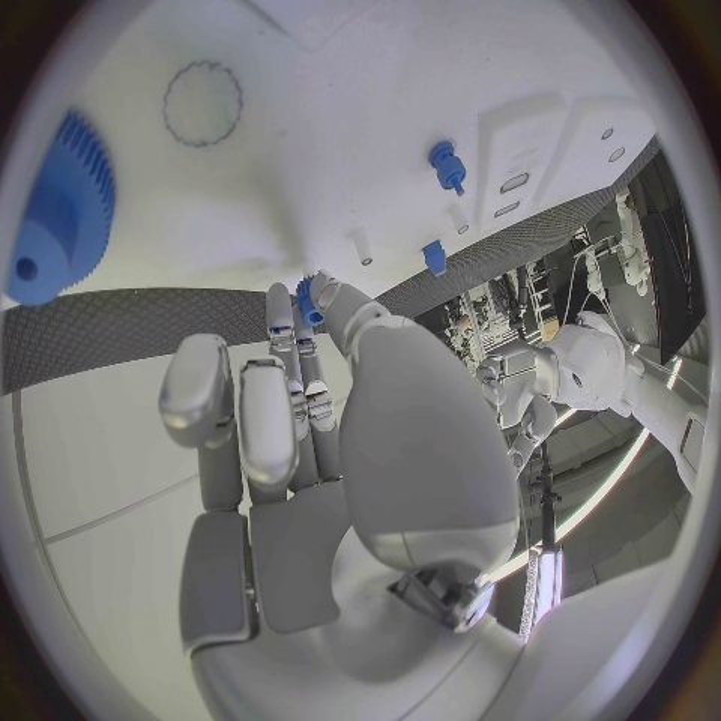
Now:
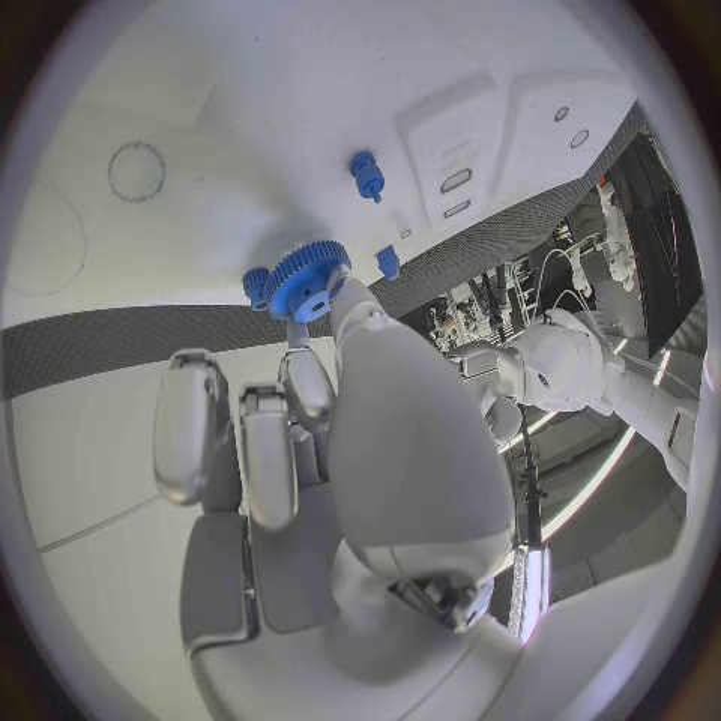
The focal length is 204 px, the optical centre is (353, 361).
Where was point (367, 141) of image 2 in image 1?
[451, 133]
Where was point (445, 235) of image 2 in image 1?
[487, 233]
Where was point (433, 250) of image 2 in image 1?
[471, 247]
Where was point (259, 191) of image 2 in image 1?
[337, 165]
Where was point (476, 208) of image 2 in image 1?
[522, 209]
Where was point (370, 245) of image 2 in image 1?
[419, 239]
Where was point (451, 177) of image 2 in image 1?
[512, 179]
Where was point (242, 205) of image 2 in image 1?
[315, 178]
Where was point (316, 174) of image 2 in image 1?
[397, 158]
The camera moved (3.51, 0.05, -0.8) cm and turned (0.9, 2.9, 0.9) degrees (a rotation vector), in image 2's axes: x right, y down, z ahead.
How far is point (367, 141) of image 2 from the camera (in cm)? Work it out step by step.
Match in image 1: (451, 133)
Lens distortion: too large to triangulate
Depth ≈ 7.8 cm
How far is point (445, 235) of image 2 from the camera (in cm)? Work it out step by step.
Match in image 1: (487, 233)
Lens distortion: too large to triangulate
Depth ≈ 20.5 cm
